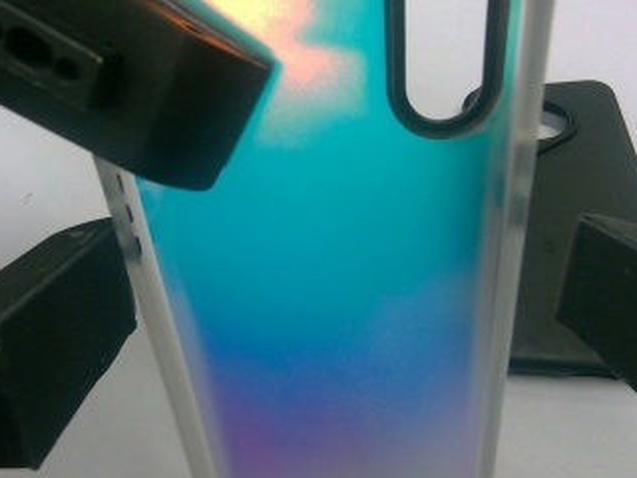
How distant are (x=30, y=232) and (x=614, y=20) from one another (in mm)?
397

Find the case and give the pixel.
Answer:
(341, 247)

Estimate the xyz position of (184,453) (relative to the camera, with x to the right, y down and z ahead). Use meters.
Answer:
(-0.056, 0.089, 0.177)

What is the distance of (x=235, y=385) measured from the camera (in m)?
0.099

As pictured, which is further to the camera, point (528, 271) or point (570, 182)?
point (570, 182)

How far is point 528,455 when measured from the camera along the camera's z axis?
154 millimetres

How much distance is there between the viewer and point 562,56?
0.268 metres

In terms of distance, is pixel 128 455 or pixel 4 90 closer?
pixel 4 90

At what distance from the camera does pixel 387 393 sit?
0.326 ft

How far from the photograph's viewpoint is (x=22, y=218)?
281 mm

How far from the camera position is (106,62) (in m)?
0.056

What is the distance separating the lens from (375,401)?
0.330 feet

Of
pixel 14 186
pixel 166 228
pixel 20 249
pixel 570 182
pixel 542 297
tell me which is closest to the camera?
pixel 166 228

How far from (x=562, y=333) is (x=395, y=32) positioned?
147 mm

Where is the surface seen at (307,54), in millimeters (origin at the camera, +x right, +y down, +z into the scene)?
(-2, -28, 65)

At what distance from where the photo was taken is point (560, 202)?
0.199 meters

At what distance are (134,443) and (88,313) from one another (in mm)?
142
